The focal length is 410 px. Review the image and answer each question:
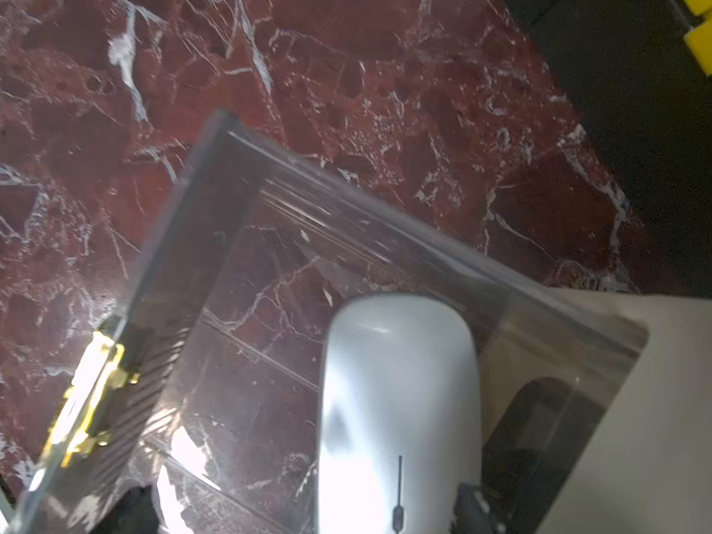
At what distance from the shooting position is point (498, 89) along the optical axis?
35.1 cm

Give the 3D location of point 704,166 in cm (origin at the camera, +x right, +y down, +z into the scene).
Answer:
(20.2, -5.5, 27.4)

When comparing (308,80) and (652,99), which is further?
(308,80)

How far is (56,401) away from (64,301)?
7.6cm

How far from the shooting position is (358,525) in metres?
0.144

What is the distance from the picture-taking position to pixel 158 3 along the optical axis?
12.46 inches

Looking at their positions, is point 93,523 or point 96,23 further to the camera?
point 96,23

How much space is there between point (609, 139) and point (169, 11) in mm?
352

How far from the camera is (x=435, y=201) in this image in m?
0.344

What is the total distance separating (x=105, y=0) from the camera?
0.311 m

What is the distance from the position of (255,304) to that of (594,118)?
0.289 meters

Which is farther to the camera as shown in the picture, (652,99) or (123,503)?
(652,99)

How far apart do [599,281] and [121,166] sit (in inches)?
15.47

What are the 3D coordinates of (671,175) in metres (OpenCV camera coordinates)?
(0.204, -0.056, 0.304)

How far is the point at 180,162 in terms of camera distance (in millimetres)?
318

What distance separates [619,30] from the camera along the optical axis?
26.9cm

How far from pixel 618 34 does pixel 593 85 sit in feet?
0.158

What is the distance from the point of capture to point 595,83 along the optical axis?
315mm

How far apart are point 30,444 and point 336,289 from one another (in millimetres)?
274

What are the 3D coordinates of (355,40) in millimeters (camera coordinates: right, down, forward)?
(-3, -169, 337)

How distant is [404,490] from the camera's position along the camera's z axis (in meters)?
0.145

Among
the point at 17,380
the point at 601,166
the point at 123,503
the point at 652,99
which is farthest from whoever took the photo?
the point at 601,166

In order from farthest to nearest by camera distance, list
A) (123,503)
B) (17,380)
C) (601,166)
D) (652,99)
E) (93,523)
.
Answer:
(601,166), (17,380), (652,99), (93,523), (123,503)
